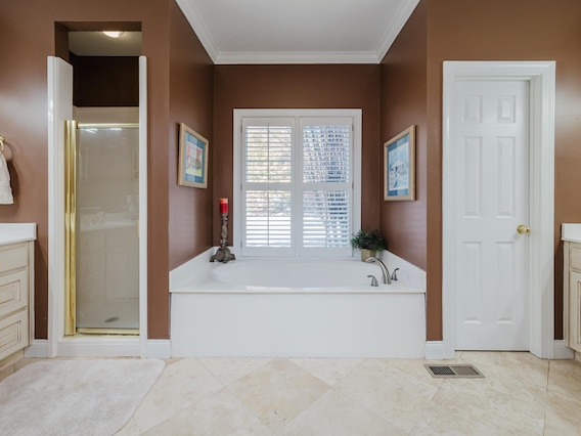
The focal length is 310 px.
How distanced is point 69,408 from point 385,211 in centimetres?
280

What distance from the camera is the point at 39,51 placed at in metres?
2.13

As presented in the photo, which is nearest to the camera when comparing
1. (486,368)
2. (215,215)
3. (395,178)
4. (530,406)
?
(530,406)

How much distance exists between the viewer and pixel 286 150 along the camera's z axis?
3.25m

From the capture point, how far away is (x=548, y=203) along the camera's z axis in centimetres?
220

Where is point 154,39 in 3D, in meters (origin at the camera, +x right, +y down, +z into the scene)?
(-0.95, -1.25, 2.14)

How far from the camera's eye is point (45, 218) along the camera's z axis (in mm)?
2150

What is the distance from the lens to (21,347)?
205cm

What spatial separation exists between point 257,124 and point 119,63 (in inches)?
62.7

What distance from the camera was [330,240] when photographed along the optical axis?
3252mm

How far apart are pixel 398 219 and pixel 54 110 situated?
9.07ft

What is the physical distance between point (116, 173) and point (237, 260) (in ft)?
4.57

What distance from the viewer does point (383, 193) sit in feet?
10.4

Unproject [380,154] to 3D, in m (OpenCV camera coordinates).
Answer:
(0.94, -0.67, 3.25)

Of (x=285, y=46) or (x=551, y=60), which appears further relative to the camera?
(x=285, y=46)

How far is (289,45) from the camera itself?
9.81ft

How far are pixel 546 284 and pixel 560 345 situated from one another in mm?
444

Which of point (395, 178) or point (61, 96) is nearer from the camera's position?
point (61, 96)

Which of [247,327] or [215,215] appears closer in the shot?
[247,327]

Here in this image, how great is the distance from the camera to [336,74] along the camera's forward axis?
10.5ft

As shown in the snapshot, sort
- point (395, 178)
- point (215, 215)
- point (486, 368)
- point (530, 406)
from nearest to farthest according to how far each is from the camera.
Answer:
point (530, 406)
point (486, 368)
point (395, 178)
point (215, 215)

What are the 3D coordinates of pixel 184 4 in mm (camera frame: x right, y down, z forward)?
(-798, -1605, 2306)

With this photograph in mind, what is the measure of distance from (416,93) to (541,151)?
96 centimetres
